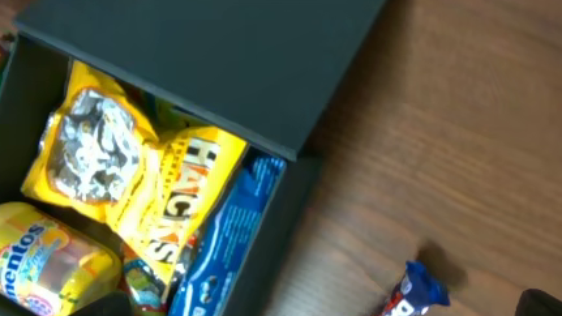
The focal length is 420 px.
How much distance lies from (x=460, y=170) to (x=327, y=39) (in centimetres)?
12.3

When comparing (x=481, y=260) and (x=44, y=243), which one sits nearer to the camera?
(x=481, y=260)

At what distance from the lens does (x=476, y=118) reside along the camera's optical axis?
270 mm

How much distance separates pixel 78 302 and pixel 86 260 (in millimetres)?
27

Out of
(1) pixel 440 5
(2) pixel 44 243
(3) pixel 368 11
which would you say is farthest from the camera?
(2) pixel 44 243

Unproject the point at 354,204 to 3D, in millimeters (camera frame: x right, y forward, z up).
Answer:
(52, 296, -33)

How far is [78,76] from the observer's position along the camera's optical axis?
313 millimetres

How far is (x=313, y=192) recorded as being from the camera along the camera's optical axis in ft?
1.000

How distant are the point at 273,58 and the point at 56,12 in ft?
0.463

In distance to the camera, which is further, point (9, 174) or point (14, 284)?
point (9, 174)

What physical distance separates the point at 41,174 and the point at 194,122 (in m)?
0.114

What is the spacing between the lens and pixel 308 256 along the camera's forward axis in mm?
308

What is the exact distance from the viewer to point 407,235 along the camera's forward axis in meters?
0.285

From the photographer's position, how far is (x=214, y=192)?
0.273 meters

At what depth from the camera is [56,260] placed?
0.955ft

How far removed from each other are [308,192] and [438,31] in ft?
0.459

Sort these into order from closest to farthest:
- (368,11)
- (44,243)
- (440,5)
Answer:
(368,11) → (440,5) → (44,243)

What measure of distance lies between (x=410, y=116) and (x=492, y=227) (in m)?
0.092

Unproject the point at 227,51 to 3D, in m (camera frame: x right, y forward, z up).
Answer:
(-0.030, 0.252, 0.062)

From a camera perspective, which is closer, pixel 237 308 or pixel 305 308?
pixel 237 308

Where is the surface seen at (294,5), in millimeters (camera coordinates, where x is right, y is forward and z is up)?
(9, 260, 92)

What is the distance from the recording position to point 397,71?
0.285 meters

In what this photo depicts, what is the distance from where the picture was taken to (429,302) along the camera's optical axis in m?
0.259
